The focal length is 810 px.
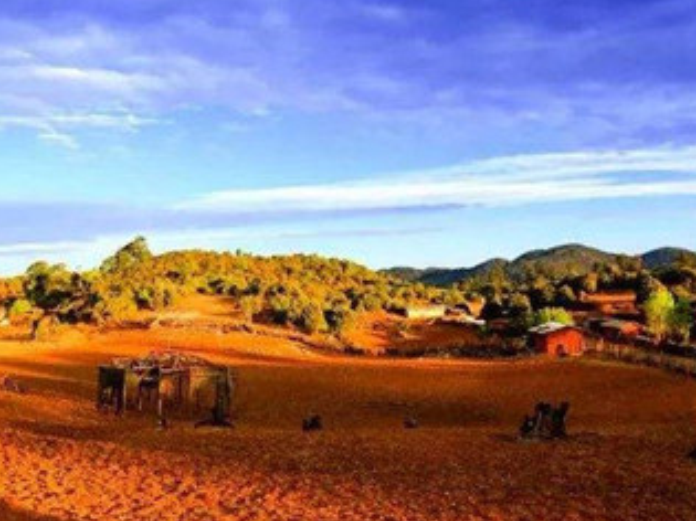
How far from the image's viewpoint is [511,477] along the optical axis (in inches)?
803

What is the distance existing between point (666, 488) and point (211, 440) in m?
13.8

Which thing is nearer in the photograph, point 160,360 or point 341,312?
point 160,360

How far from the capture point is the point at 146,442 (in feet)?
84.9

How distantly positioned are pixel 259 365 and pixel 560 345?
70.7ft

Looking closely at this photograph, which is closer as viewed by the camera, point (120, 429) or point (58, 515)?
point (58, 515)

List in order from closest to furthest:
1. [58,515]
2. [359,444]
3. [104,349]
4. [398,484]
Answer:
[58,515], [398,484], [359,444], [104,349]

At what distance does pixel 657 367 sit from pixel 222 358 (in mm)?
24917

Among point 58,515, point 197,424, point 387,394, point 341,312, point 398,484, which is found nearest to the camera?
point 58,515

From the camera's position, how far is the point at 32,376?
133 feet

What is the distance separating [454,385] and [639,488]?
74.9 ft

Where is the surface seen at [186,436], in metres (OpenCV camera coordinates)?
(-5.46, 5.92, 27.44)

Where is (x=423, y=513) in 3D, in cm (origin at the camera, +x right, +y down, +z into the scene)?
(150, 514, 1684)

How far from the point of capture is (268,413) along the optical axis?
34211 mm

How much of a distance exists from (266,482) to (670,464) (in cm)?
1064

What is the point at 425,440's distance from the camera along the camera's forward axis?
2637cm

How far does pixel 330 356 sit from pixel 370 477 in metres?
37.5

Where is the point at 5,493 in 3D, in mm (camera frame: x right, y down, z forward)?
(-7574, 5152, 17863)

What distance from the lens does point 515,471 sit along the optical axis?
69.7ft

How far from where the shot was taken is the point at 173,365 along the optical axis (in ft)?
115

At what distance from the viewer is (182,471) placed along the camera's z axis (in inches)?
833

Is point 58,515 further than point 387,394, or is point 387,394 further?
point 387,394

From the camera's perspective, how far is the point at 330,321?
234 ft
